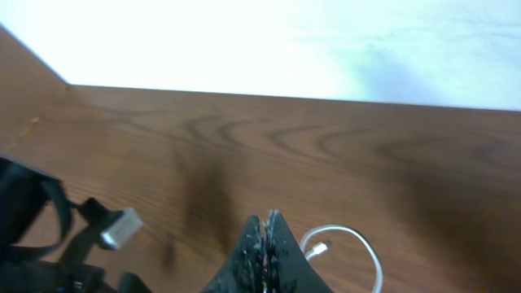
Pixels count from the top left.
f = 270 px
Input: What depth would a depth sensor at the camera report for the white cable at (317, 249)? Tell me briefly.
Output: Around 385 millimetres.
